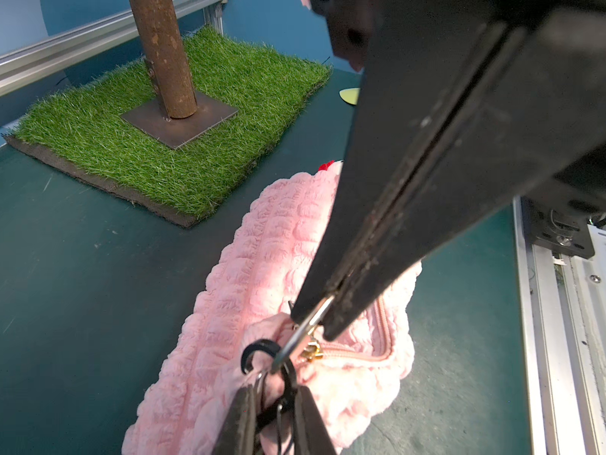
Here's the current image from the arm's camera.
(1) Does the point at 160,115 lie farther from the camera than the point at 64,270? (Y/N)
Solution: Y
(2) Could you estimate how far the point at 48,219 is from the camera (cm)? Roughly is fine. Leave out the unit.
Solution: 26
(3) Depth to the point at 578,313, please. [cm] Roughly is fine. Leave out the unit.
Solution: 29
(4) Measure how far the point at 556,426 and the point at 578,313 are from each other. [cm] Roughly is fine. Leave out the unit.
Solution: 13
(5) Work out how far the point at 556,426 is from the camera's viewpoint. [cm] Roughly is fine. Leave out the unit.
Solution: 23
